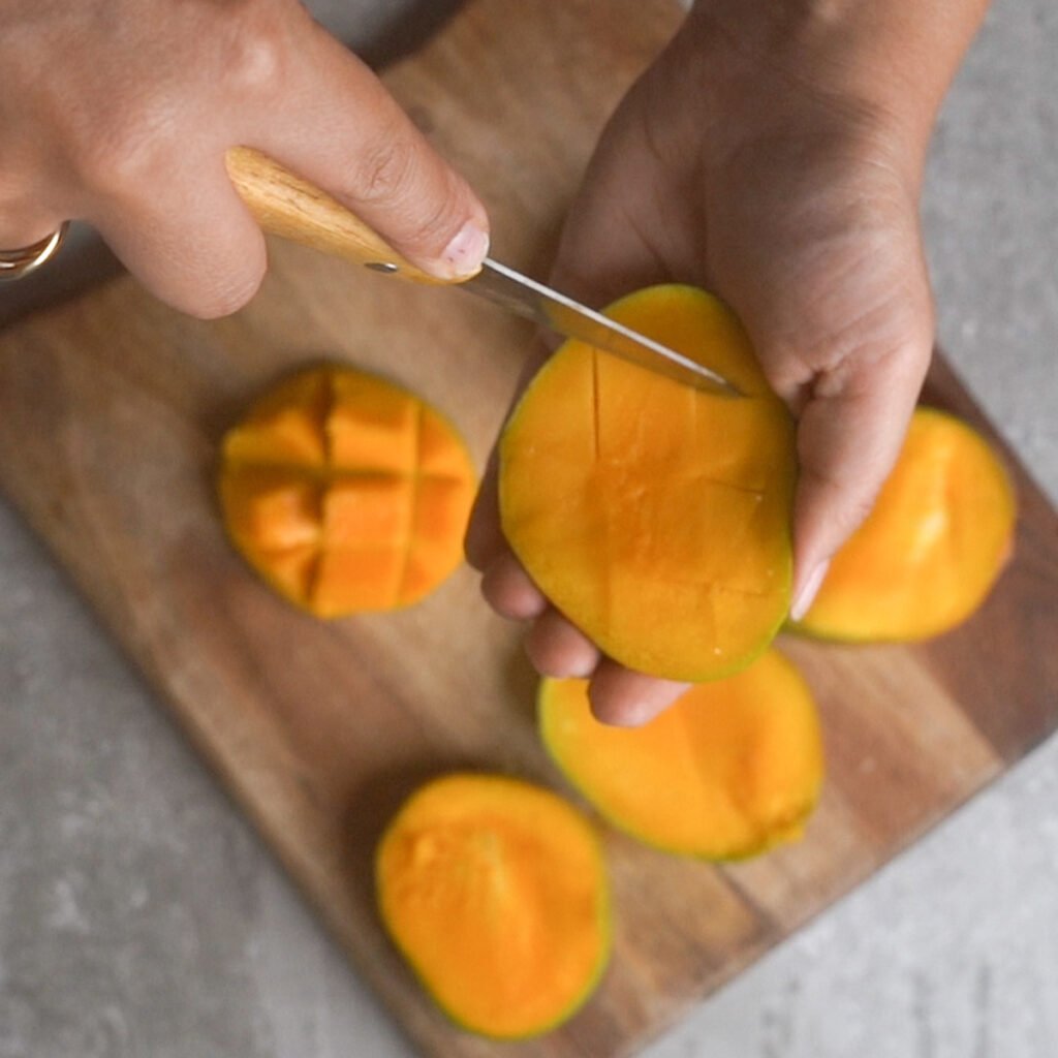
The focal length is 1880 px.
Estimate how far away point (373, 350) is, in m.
0.60
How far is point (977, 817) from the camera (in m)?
0.64
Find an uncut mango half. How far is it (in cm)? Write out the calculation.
Pixel: (655, 494)
Opposite edges: (626, 298), (687, 678)
Apparent size = √((687 - 626)² + (678 - 298)²) = 385 px
Physical size ≈ 10.4 cm
Depth = focal length × physical size / apparent size = 1880 × 10.4 / 385 = 50.8 cm
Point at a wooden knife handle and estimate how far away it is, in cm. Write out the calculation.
Pixel: (312, 215)
Opposite edges: (225, 160), (439, 282)
Apparent size = √((439 - 225)² + (282 - 160)²) = 246 px
Physical size ≈ 5.3 cm
Depth = focal length × physical size / apparent size = 1880 × 5.3 / 246 = 40.5 cm
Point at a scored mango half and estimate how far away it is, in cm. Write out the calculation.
Pixel: (346, 492)
Opposite edges: (236, 425), (460, 560)
Apparent size = √((460 - 236)² + (560 - 425)²) = 262 px
Physical size ≈ 8.0 cm
Depth = focal length × physical size / apparent size = 1880 × 8.0 / 262 = 57.4 cm
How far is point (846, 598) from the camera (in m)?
0.57
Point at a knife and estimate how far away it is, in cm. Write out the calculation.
Pixel: (492, 282)
Opposite edges: (229, 177), (738, 393)
Apparent size = √((738 - 229)² + (393 - 177)²) = 553 px
Physical size ≈ 12.6 cm
Depth = focal length × physical size / apparent size = 1880 × 12.6 / 553 = 42.8 cm
